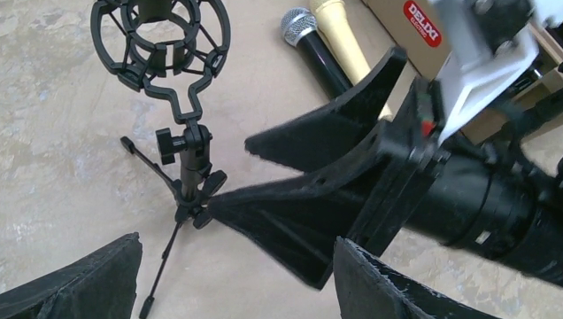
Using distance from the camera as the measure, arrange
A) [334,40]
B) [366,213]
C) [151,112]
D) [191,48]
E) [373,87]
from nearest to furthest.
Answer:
[366,213] < [373,87] < [191,48] < [151,112] < [334,40]

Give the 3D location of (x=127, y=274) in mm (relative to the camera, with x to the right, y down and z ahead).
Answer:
(-53, 39, 124)

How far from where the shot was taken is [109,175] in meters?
0.411

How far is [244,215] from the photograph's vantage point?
8.60 inches

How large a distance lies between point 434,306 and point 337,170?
0.363ft

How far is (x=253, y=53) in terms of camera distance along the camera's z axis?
53.8 centimetres

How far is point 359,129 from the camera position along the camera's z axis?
0.246 metres

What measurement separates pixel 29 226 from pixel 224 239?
201 millimetres

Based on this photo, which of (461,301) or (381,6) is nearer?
(461,301)

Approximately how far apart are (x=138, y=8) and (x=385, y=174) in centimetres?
20.2

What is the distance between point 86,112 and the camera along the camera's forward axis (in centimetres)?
43.5

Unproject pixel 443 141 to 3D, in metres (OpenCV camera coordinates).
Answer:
(0.079, -0.009, 0.194)

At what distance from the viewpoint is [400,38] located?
60.0cm

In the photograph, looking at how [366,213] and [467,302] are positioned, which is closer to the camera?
[366,213]

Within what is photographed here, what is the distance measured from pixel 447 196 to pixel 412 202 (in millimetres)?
23

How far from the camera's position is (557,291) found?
508 millimetres

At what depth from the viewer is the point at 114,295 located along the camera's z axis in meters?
0.113

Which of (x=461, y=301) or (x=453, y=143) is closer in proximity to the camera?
(x=453, y=143)

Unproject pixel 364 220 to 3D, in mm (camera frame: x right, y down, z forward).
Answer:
(40, 30, 187)

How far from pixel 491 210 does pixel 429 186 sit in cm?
4.1

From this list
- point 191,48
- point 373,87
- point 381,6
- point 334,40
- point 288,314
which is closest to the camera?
point 373,87

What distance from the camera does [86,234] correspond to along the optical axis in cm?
37.9

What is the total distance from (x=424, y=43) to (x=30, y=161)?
533 millimetres
